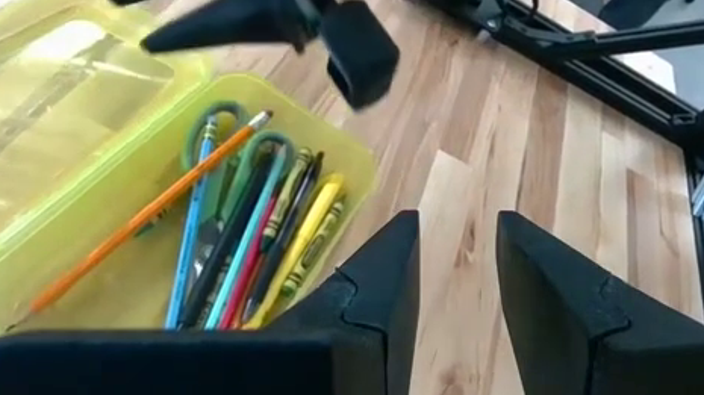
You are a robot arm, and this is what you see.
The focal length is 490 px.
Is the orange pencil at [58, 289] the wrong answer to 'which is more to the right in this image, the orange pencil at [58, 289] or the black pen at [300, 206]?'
yes
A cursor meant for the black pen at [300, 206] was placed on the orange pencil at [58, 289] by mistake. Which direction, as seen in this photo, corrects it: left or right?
right
